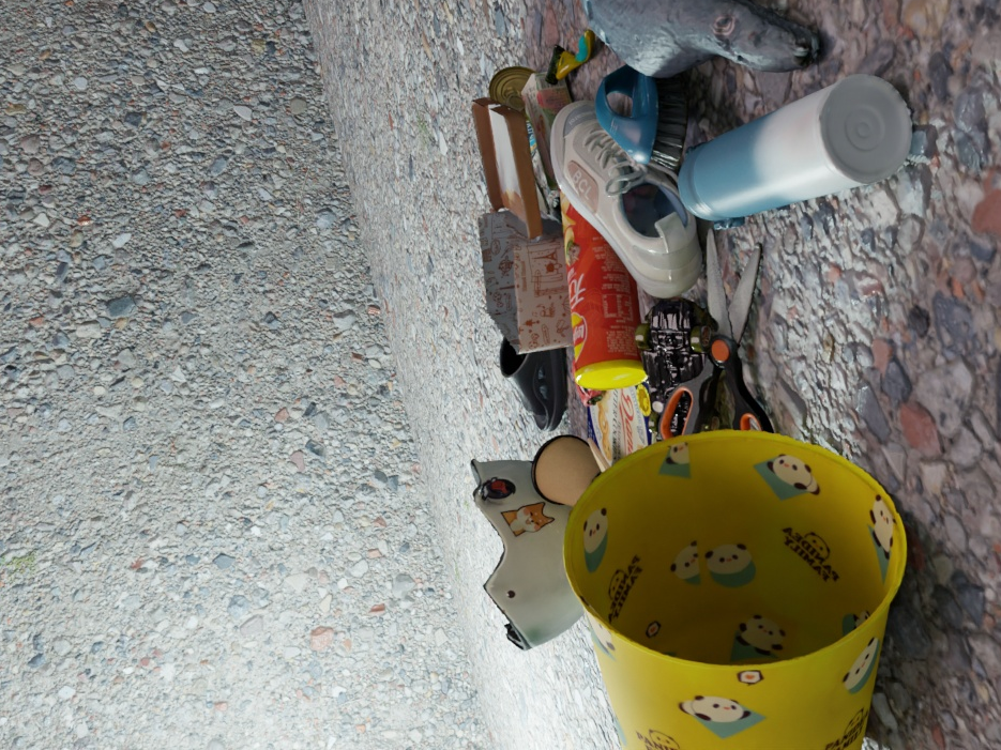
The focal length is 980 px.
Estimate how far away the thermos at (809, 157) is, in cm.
67.0
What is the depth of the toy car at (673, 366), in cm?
90.5
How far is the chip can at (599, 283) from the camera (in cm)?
96.2
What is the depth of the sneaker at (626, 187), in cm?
89.1
